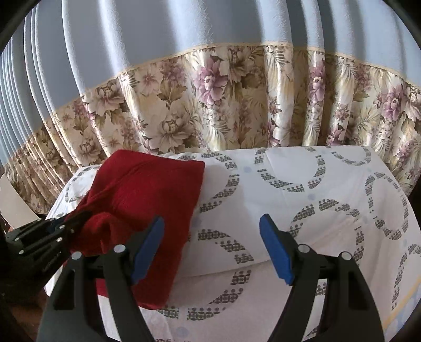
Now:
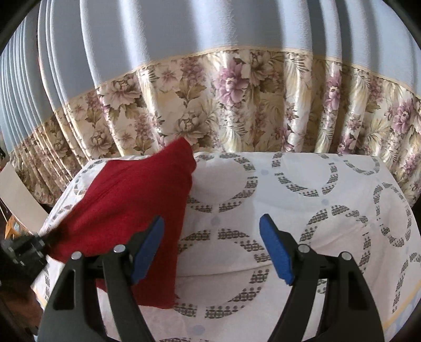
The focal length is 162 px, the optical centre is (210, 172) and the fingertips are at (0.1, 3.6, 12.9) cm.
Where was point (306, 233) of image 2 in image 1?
[291, 231]
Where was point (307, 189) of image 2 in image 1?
[292, 184]
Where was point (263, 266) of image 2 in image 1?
[245, 267]
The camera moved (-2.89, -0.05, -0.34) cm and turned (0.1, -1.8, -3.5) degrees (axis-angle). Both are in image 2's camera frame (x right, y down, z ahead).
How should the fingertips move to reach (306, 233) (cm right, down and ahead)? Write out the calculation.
In image 1: (291, 231)
Lens distortion: too large to triangulate
Estimated depth ≈ 21.0 cm
Right of the camera ≈ 15.0 cm
Down from the camera ≈ 9.6 cm
Offset = (right, down, depth) - fingertips = (15.0, 9.6, 21.0) - (0.1, 3.6, 12.9) = (14.9, 6.0, 8.1) cm
Between the fingers? no
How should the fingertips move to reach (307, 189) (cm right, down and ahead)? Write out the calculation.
In image 1: (292, 184)
Lens distortion: too large to triangulate
Estimated depth ≈ 27.2 cm
Right of the camera ≈ 18.6 cm
Down from the camera ≈ 3.2 cm
Offset = (right, down, depth) - fingertips = (18.6, 3.2, 27.2) - (0.1, 3.6, 12.9) = (18.5, -0.4, 14.3) cm
Between the fingers? no
